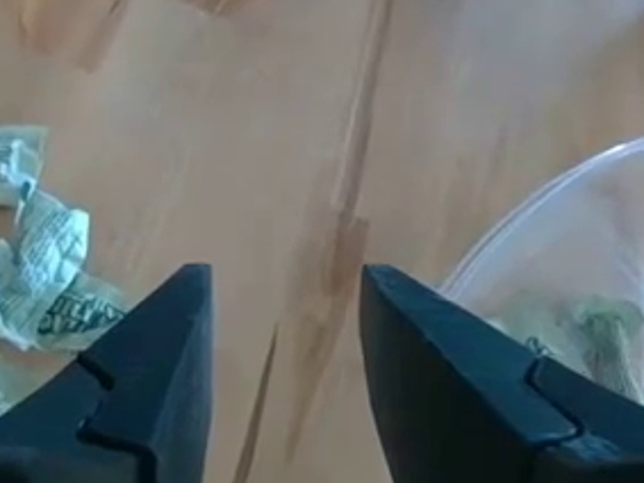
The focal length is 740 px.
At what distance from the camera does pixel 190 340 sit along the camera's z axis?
0.261 feet

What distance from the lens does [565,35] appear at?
345mm

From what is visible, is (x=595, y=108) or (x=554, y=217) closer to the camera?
(x=554, y=217)

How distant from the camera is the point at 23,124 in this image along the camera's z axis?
0.236m

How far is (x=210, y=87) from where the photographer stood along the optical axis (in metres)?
0.268

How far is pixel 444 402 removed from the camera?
8.1cm

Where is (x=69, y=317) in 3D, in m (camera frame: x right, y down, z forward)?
(-0.073, 0.022, 0.210)

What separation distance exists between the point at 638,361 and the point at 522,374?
0.710 ft

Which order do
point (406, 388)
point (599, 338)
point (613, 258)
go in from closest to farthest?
point (406, 388) < point (599, 338) < point (613, 258)

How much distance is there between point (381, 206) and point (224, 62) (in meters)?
0.079

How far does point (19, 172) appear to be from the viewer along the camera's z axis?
22.5cm

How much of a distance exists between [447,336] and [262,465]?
15.0 cm

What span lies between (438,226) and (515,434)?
0.698 feet

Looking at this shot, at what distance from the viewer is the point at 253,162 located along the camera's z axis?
0.858 feet

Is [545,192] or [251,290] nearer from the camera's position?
[251,290]

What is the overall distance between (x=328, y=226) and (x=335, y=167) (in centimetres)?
2.5

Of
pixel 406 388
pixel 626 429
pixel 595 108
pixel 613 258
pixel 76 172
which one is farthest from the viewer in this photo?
pixel 595 108

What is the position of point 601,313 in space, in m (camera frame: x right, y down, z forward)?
(0.092, 0.023, 0.264)

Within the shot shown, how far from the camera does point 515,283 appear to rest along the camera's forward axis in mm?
275

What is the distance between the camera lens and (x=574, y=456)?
6.3 cm

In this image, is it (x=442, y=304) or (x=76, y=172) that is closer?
(x=442, y=304)

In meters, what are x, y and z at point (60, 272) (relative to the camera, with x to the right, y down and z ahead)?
(-0.077, 0.009, 0.212)

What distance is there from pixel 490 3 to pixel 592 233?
11.5 cm
